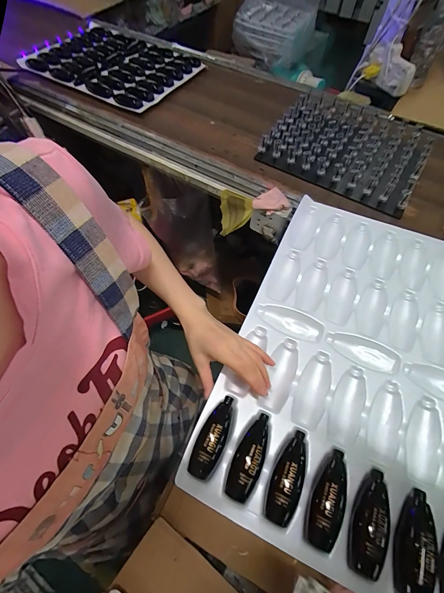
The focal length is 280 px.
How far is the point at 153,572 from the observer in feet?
1.045

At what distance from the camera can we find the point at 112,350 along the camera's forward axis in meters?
0.257

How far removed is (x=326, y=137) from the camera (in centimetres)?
75.7

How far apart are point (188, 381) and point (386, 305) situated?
1.312ft

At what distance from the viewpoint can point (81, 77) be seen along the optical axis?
3.087ft

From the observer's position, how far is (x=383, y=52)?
2.737 ft

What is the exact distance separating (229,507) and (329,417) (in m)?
0.172

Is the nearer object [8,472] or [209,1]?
[8,472]

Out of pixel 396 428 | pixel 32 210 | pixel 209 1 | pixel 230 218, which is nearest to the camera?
pixel 32 210

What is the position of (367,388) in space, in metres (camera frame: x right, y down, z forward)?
(0.210, 0.134, 0.412)

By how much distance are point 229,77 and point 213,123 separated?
0.976ft

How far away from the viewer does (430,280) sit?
0.490 metres

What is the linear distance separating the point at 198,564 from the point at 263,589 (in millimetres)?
76

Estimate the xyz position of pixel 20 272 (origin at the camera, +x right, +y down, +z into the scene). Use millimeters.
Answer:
(-124, -15, 175)

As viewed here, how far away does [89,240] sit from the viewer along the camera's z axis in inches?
8.68

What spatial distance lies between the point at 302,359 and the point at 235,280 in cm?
88.2

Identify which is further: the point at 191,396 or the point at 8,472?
the point at 191,396

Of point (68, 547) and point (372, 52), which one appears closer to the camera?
point (68, 547)

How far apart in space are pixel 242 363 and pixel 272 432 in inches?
3.94

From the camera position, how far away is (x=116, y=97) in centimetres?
88.2

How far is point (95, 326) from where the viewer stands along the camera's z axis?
0.803 feet

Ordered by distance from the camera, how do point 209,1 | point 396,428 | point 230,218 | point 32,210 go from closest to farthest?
point 32,210, point 396,428, point 230,218, point 209,1

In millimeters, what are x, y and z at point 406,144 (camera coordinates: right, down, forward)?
(452, -372, 697)
